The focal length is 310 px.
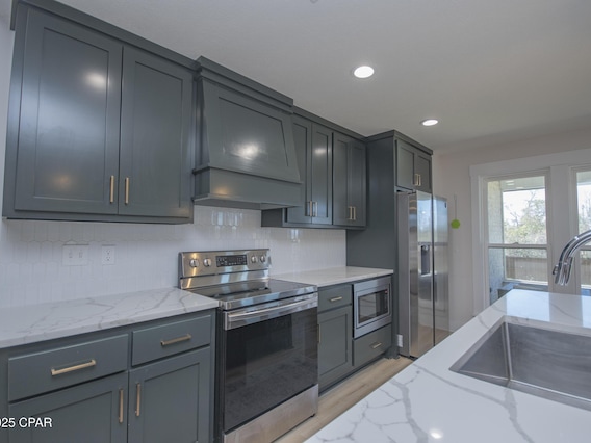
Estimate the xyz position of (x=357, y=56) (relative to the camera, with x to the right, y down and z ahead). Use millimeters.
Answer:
(391, -1033, 1952)

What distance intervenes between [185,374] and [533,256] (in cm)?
382

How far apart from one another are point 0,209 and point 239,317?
4.32ft

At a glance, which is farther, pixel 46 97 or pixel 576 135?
pixel 576 135

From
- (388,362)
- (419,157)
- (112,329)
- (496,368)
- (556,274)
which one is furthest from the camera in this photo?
(419,157)

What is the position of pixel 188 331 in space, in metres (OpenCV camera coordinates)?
(-0.55, 0.57, 1.66)

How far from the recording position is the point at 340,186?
3.17m

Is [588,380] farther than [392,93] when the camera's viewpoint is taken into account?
No

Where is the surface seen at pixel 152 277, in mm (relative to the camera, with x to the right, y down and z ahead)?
(-945, 370, 2138)

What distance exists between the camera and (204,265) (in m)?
2.34

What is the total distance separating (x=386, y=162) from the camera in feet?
10.8

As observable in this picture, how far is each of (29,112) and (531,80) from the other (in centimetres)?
303

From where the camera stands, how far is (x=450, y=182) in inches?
164

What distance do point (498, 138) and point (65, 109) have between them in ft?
13.1

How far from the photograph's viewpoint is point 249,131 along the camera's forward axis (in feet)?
7.33

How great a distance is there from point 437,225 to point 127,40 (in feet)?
10.7

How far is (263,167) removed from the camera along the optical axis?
2261mm

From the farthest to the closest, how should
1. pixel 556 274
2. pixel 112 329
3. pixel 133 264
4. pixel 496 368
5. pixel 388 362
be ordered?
pixel 388 362, pixel 133 264, pixel 112 329, pixel 496 368, pixel 556 274

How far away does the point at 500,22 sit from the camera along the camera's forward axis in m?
1.61

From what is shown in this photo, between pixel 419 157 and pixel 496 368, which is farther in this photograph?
pixel 419 157

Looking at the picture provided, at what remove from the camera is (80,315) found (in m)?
1.49

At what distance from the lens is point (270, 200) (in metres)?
2.27

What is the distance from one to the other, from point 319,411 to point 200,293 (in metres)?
1.25
